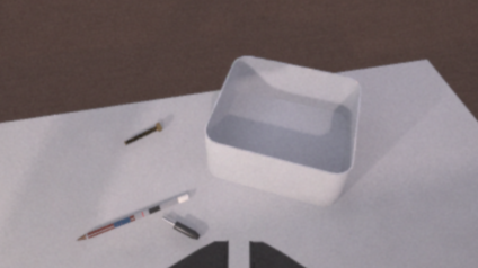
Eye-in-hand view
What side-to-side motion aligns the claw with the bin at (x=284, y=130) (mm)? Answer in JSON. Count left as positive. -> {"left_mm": -63}
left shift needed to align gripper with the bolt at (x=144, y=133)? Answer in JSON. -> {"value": true}
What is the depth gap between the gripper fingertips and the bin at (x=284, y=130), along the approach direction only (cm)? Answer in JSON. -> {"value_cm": 39.0}
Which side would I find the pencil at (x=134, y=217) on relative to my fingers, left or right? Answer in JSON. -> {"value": "left"}
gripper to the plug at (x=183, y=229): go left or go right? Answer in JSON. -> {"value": "left"}
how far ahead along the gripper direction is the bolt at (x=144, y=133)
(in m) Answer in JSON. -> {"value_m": 0.373}
